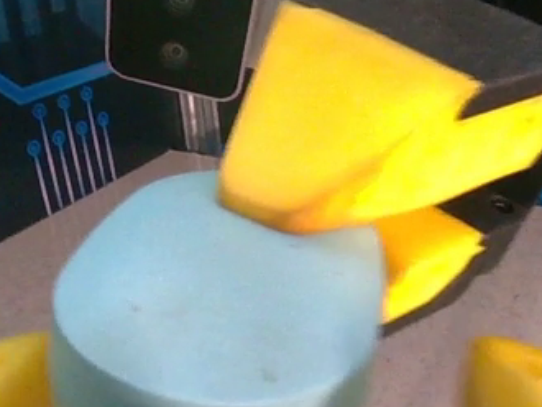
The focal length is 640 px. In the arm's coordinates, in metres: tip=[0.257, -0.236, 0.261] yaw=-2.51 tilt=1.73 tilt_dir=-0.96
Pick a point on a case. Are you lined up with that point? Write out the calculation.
Case: pixel (211, 345)
Spot straight below the gripper: (259, 373)
Gap right in the image ≈ -0.005 m
Gap up in the image ≈ -0.009 m (as if seen from straight overhead; perspective puts the point's pixel above the landing spot)
Image right, in the arm's axes = (cos(yaw), sin(yaw)) = (cos(-2.51), sin(-2.51)) = (-0.807, -0.590)
Image up, in the arm's axes = (-sin(yaw), cos(yaw)) = (0.590, -0.807)
Move = gap right × image right + gap up × image up = -0.005 × (-0.807, -0.590) + (-0.009) × (0.590, -0.807) = (-0.001, 0.010) m
New position = tip + move = (0.257, -0.236) + (-0.001, 0.010) = (0.256, -0.226) m
Length of the move = √((-0.001)² + 0.010²) = 0.010 m
Lined up (within 0.02 m)? 0.010 < 0.02, so yes
